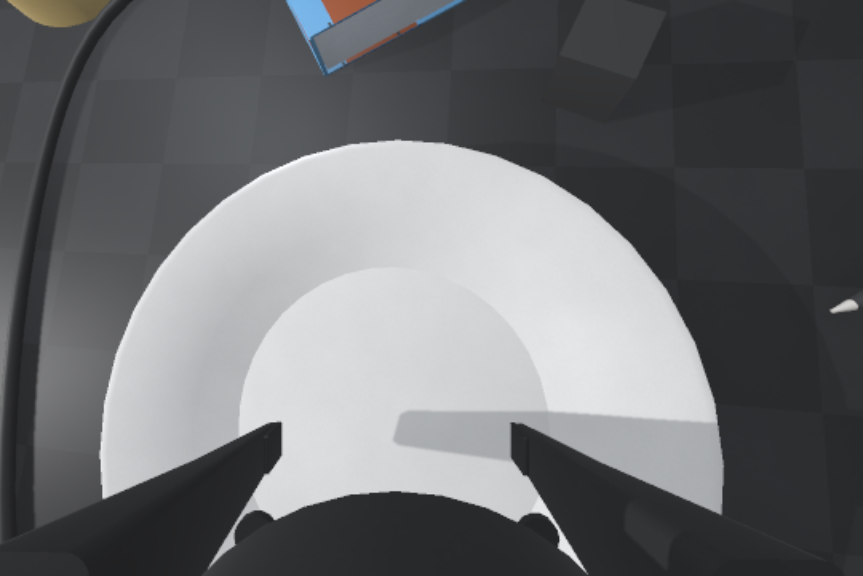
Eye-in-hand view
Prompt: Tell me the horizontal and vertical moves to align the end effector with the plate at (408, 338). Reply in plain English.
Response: 0.5 cm right and 3.3 cm up in the end effector's frame.

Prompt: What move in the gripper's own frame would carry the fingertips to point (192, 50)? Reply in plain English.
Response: 10.2 cm left, 17.3 cm up and 5.5 cm forward from the fingertips.

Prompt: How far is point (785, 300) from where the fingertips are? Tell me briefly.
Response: approx 15.1 cm

